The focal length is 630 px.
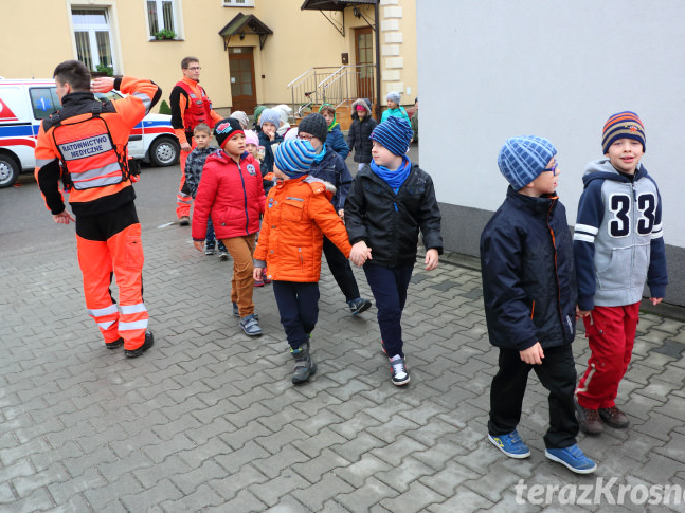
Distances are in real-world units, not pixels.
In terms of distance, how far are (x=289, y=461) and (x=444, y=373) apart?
54.3 inches

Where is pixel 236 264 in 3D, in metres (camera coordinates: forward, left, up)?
(5.26, 0.88, -0.07)

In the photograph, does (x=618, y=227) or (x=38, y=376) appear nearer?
(x=618, y=227)

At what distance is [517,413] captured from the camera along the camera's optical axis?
3361mm

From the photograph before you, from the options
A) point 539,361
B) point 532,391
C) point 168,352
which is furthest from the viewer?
point 168,352

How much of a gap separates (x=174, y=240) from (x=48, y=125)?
3.91 m

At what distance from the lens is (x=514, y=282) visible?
9.76 feet

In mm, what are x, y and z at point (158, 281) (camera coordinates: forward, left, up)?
(6690, 1931, -267)

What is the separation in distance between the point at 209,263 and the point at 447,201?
2.79 metres

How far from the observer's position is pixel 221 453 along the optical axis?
3514 millimetres

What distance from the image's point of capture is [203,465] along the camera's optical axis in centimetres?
341

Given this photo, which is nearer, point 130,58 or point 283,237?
point 283,237

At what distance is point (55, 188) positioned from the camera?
486 centimetres

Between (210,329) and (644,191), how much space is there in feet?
11.5

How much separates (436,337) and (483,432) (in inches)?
53.3

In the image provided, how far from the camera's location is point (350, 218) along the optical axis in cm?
412

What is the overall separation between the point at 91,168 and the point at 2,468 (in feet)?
7.02

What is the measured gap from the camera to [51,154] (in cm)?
464

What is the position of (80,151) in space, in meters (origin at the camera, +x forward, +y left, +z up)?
(4.60, 1.88, 0.75)

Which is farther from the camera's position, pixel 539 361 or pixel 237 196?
pixel 237 196

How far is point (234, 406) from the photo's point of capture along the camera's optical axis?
404cm

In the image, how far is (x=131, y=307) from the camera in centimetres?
485

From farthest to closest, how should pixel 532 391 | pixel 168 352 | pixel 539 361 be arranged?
pixel 168 352 > pixel 532 391 > pixel 539 361
